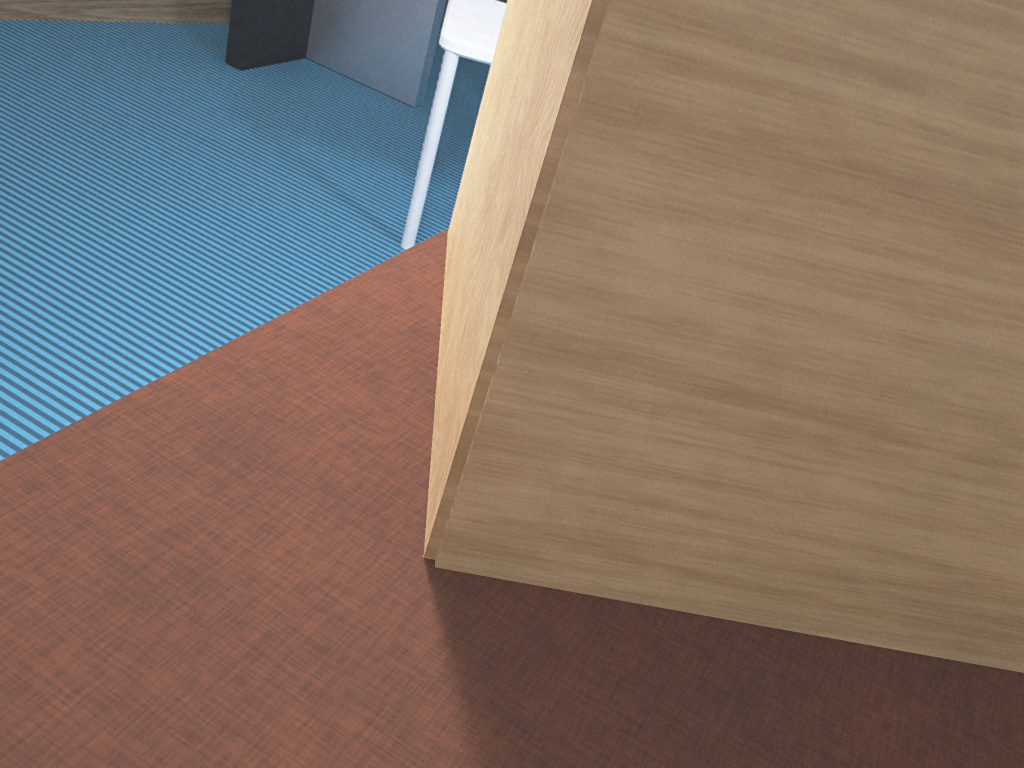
Q1. How far off is the point at (x=526, y=269) from the point at (x=515, y=182), in inches?
A1. 1.7 inches

Q2. How far off is the point at (x=593, y=197) from the point at (x=1017, y=468), in inches?
A2. 6.6 inches

Q3. How far off is the point at (x=710, y=695) from the point at (x=54, y=250), in inches?
A3. 67.8 inches

Q4. is the point at (x=54, y=250) behind the point at (x=515, y=182) depth-wise
(yes/no)
A4. yes

